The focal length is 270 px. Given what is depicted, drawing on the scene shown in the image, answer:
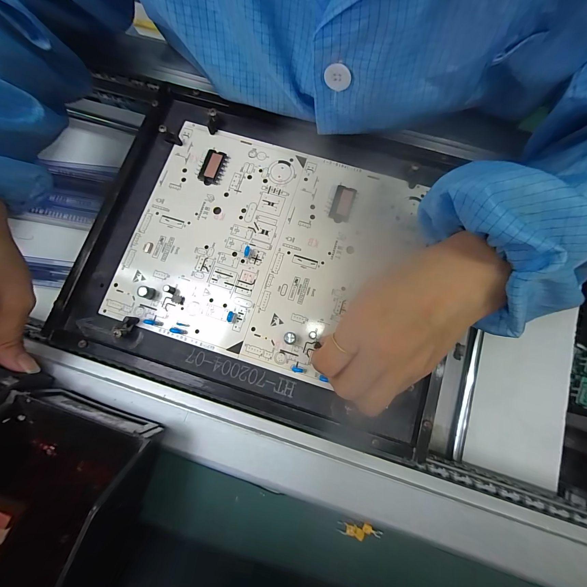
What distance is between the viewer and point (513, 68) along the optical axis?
19.1cm

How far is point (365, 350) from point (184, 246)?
18.6 centimetres

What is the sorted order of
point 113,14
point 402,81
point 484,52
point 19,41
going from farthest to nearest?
1. point 113,14
2. point 19,41
3. point 402,81
4. point 484,52

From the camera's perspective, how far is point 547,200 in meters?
0.144

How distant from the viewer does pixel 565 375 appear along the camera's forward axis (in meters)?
0.329

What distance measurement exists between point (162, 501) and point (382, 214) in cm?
30.3

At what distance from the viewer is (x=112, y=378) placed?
229mm

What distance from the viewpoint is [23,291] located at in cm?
20.1

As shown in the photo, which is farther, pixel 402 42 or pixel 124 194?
pixel 124 194

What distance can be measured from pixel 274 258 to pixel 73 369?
7.66 inches

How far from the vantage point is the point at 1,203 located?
0.202m

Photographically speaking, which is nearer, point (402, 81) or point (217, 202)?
point (402, 81)

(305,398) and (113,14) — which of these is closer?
(305,398)

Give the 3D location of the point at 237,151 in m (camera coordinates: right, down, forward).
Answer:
(-0.056, -0.141, 0.269)

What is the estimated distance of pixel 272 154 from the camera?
0.881 ft

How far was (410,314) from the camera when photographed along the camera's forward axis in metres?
0.160

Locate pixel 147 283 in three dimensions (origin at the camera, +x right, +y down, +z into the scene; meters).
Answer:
(-0.132, -0.009, 0.244)

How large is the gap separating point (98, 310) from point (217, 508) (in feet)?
0.633

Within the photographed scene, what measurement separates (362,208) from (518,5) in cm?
14.4

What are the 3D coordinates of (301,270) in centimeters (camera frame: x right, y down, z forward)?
(0.8, -2.1, 24.5)

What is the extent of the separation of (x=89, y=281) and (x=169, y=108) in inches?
7.50

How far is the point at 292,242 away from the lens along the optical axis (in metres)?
0.250

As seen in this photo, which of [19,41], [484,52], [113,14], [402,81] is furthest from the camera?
[113,14]
